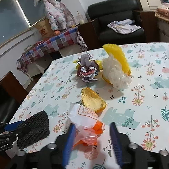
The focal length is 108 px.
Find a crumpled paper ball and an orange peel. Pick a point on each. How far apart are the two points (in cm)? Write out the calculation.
Crumpled paper ball: at (88, 70), depth ≈ 25.5 cm
Orange peel: at (93, 100), depth ≈ 21.5 cm
Difference in the image plane ≈ 7.2 cm
Depth difference = 25.5 − 21.5 = 4.0 cm
Total distance = √(difference in the image plane² + depth difference²) = √(7.2² + 4.0²) = 8.2 cm
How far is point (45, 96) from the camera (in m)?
0.313
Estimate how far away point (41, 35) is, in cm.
141.6
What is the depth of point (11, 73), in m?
0.800
